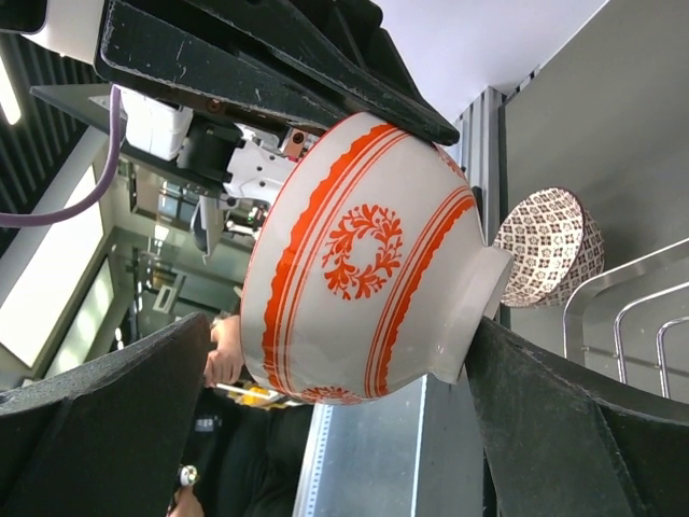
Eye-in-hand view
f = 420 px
measured depth of the dish rack: 21.4cm
estimated width of the red-orange floral bowl @ (374,277): 6.7cm
measured distance the dish rack @ (675,252) to the red-orange floral bowl @ (374,277): 18.9cm
